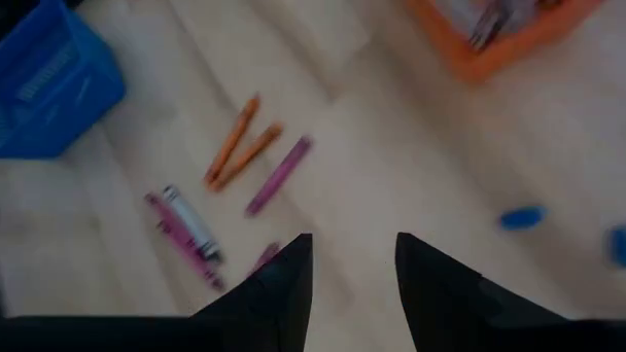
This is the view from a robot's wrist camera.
Find x, y, z, in inches, such that the purple crayon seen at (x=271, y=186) is at the fingertip point plus (x, y, z) along the camera axes x right, y down, z forward.
(-2.1, -0.7, 6.6)
